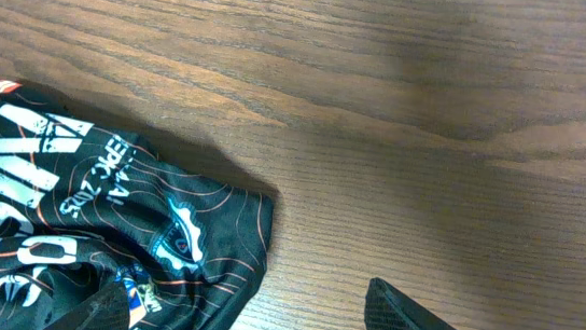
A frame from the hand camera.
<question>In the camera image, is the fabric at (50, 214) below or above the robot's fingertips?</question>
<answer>The fabric at (50, 214) appears above the robot's fingertips in the camera image.</answer>
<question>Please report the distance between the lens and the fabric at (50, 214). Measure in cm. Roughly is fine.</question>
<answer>The camera is 21 cm from the fabric.</answer>
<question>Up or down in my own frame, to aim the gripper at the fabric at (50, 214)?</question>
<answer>It's down.</answer>
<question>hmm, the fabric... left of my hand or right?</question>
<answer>Left, no doubt.</answer>
